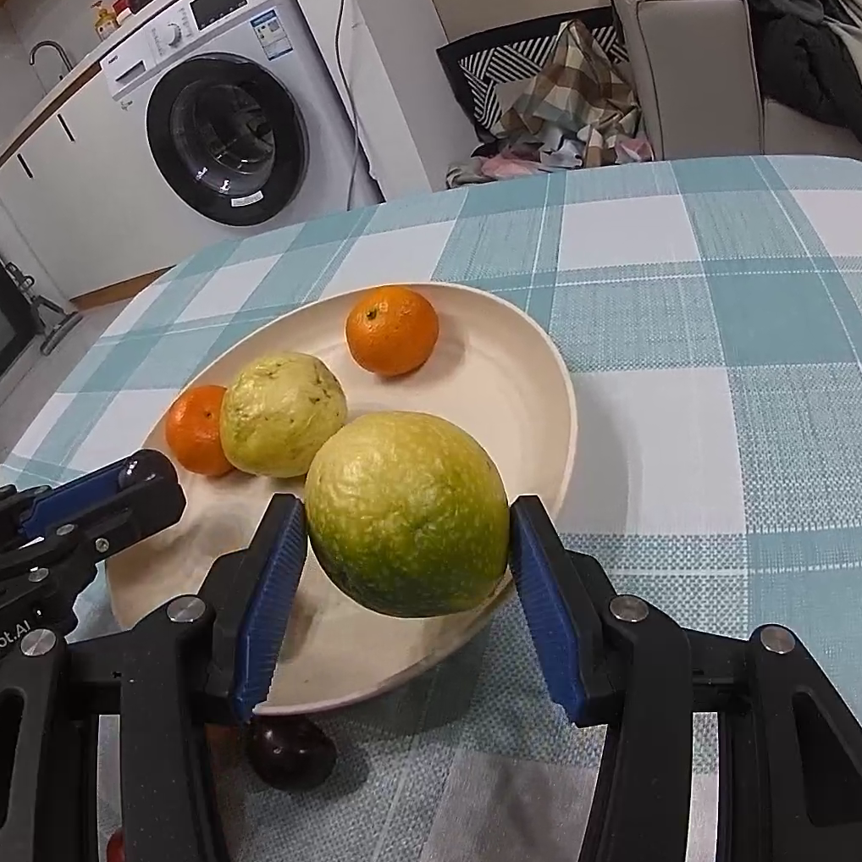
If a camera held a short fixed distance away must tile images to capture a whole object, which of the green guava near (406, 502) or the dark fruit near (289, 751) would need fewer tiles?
the dark fruit
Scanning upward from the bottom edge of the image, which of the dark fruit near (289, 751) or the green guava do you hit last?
the green guava
